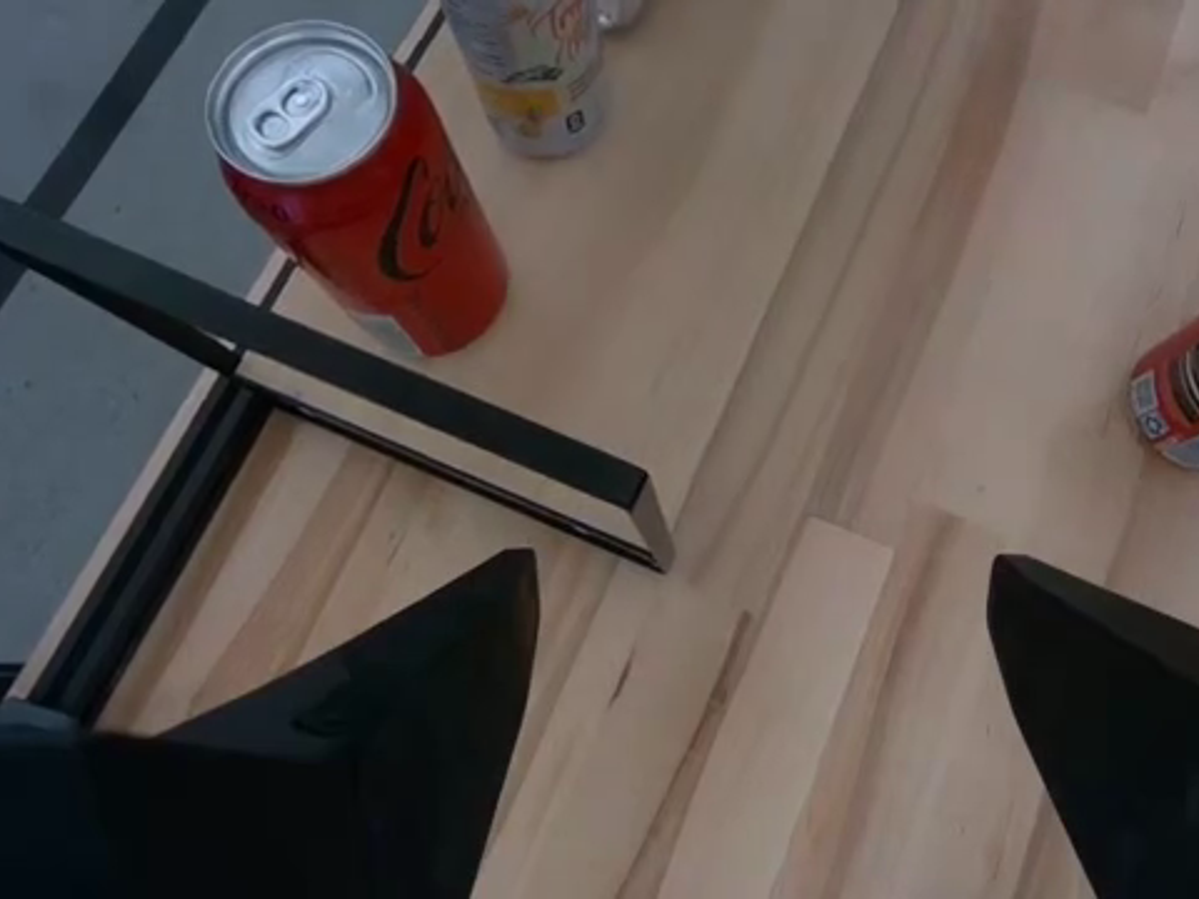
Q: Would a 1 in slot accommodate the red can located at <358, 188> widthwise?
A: no
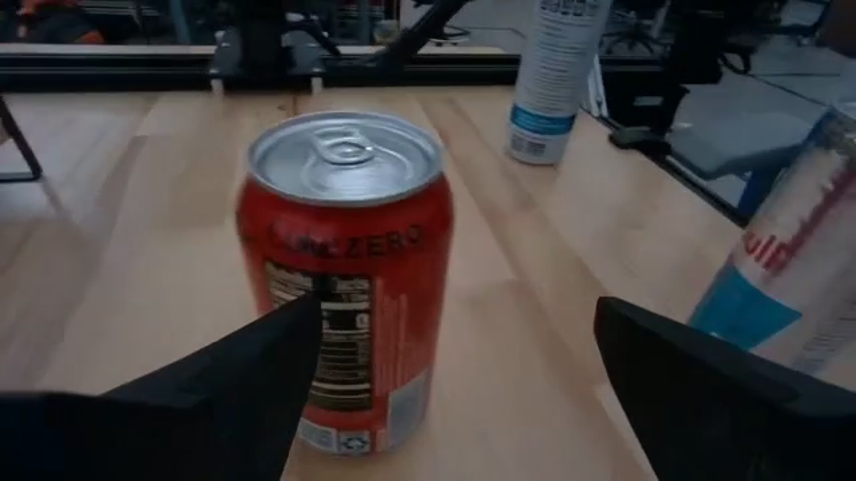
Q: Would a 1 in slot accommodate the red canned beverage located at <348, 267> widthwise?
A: no
